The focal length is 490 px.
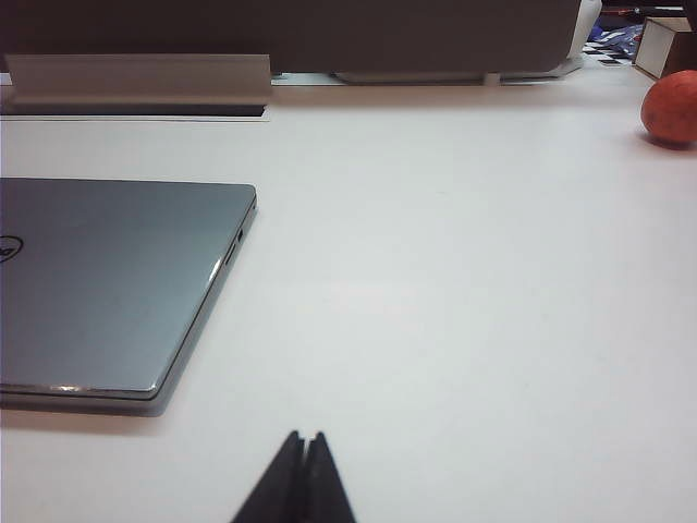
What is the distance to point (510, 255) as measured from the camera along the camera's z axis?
378 millimetres

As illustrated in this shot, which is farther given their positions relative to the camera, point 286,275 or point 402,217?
point 402,217

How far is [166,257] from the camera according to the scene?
342 mm

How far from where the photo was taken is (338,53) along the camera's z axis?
699mm

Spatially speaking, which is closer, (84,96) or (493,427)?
(493,427)

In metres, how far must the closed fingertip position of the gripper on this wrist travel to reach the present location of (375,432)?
0.163

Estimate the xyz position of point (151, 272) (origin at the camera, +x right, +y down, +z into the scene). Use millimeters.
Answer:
(-134, 9, 327)

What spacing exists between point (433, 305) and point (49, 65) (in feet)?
2.200

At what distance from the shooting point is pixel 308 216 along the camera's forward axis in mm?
426

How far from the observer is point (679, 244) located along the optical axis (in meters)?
0.390

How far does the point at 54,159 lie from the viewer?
525 mm

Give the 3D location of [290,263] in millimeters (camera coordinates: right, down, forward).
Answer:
(-48, 3, 370)

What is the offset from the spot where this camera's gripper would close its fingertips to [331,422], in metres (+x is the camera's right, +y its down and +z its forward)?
(-0.003, 0.046, 0.159)

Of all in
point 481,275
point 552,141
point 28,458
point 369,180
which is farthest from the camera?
point 552,141

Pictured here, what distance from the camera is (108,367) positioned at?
26.0 centimetres

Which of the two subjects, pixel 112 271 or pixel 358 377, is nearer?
pixel 358 377

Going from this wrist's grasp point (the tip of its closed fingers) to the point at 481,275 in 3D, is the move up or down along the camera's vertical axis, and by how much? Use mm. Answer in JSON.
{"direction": "up", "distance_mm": 26}

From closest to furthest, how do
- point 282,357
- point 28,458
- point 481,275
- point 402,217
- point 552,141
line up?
point 28,458, point 282,357, point 481,275, point 402,217, point 552,141

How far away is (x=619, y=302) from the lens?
0.333 meters

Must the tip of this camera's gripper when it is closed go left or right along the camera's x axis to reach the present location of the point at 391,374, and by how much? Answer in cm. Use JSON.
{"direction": "right", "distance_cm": 3.0}

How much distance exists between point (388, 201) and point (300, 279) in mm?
136

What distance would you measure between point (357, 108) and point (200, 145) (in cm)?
21.6

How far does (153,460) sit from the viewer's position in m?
0.237

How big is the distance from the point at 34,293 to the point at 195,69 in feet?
1.560

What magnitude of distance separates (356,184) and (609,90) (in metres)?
0.474

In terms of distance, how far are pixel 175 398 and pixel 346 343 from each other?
10.0 cm

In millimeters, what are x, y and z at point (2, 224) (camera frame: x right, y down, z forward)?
(-266, -26, 375)
